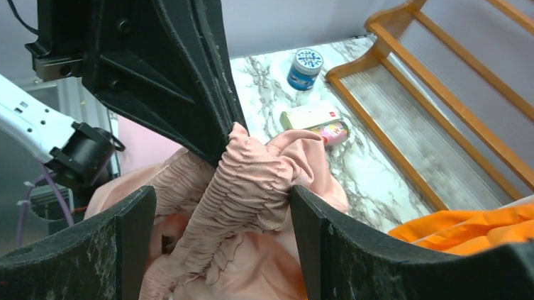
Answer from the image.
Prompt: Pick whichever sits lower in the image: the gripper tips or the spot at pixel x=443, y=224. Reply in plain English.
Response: In the image, the spot at pixel x=443, y=224 appears lower than the gripper tips.

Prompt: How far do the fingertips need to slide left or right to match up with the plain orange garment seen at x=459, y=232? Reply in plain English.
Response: For the fingers to line up with the plain orange garment seen at x=459, y=232, the hand should shift 20.3 cm right.

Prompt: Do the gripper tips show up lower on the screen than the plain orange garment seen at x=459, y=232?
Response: No.

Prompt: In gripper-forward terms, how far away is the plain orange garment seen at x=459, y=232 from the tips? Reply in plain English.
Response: Along the tool axis, the plain orange garment seen at x=459, y=232 sits beyond the tool tip by 3.6 cm.

